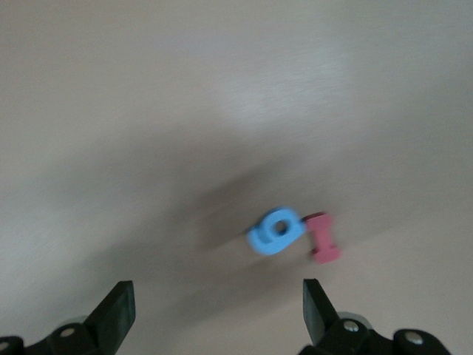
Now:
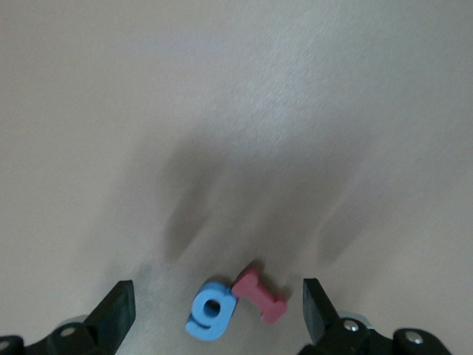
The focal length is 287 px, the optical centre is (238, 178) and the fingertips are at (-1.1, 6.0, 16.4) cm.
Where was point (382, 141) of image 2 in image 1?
out of view
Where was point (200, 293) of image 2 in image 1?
[275, 212]
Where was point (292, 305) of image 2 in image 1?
[345, 256]
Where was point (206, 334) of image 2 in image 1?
[264, 246]
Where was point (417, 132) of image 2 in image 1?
out of view
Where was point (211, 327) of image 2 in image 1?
[271, 242]
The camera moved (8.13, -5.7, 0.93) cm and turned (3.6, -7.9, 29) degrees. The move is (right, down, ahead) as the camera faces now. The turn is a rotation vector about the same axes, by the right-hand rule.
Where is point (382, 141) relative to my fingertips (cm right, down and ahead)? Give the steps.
Same point in image 1: out of view, so can't triangulate
Depth by eye ≈ 15.9 cm
Right of the camera = (x - centre x) * depth / focal length = (382 - 238) * 15.9 / 287 = 8.0 cm
Down from the camera = (y - centre y) * depth / focal length = (141 - 178) * 15.9 / 287 = -2.0 cm
Offset = (right, down, depth) - fingertips = (8.0, -2.0, 15.9) - (-1.1, 6.0, 16.4) = (9.1, -8.0, -0.5) cm
Between the fingers? no
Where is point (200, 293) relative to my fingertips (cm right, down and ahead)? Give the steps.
Same point in image 1: (275, 212)
Lens distortion: small
Without the rotation = (275, 212) rotated by (-3.6, 7.9, -29) degrees = (332, 198)
Shift in x = 332 - 200 = 132 px
Pixels from centre = 332 - 238 = 94 px
Depth = (focal length * move right - pixels from centre * move ahead) / shift = (287 * 8.13 - 94 * 0.93) / 132 = (2333.31 - 87.42) / 132 = 2245.89 / 132 = 17.0 cm
Right of the camera = (x - centre x) * depth / focal length = (200 - 238) * 17.0 / 287 = -2.3 cm
Down from the camera = (y - centre y) * depth / focal length = (293 - 178) * 17.0 / 287 = 6.8 cm
Offset = (right, down, depth) - fingertips = (-2.3, 6.8, 17.0) - (-1.1, 6.0, 16.4) = (-1.2, 0.8, 0.6) cm
Between the fingers? maybe
